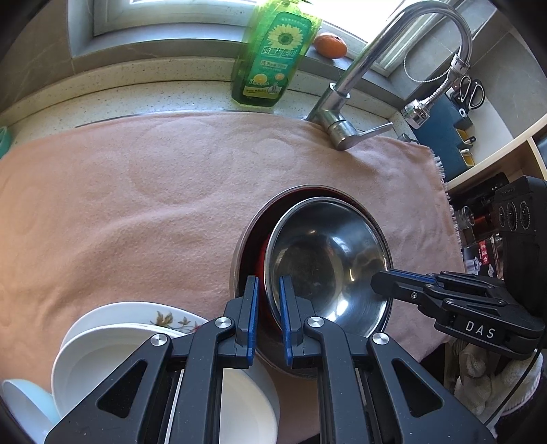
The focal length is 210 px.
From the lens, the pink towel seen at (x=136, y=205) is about 17 cm away.
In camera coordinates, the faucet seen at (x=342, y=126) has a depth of 27 cm.
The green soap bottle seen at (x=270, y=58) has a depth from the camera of 23 cm.
